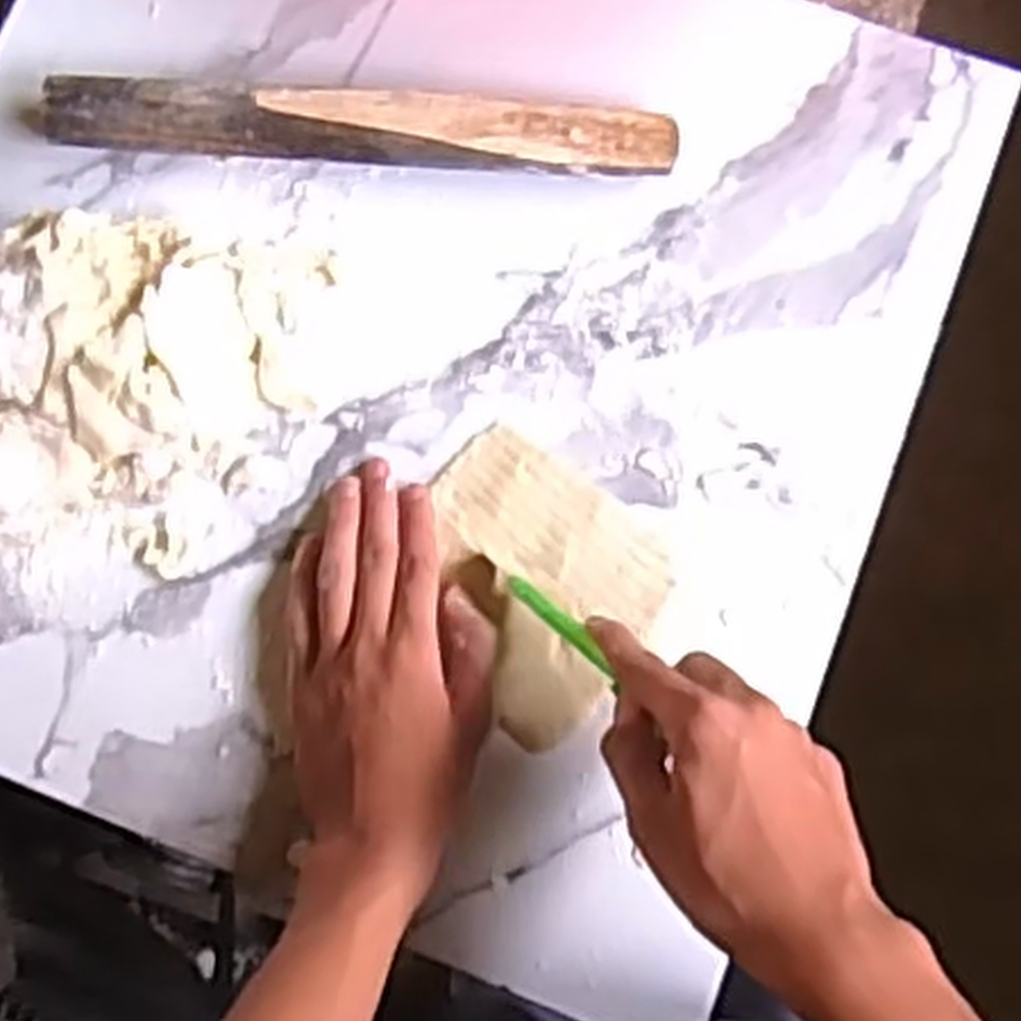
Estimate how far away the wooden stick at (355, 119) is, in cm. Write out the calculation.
Edge pixels: (30, 111), (681, 143)
Physical size ≈ 31.5 cm
Apparent size = √((681 - 30)² + (143 - 111)²) = 652 px
Focal length ≈ 1320 px
Depth = focal length · physical size / apparent size = 1320 · 31.5 / 652 = 63.8 cm
